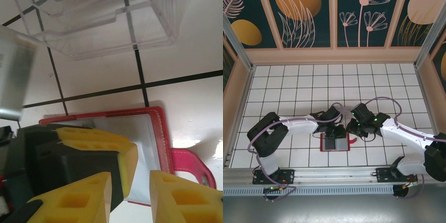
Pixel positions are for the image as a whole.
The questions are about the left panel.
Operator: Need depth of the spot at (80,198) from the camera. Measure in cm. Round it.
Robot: 7 centimetres
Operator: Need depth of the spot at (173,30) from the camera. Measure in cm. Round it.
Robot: 13 centimetres
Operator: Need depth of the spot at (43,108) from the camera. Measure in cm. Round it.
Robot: 23 centimetres
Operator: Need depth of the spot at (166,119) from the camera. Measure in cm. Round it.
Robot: 16 centimetres
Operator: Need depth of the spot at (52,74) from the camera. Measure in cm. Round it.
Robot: 21 centimetres
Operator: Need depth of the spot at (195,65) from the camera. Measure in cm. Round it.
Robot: 13 centimetres
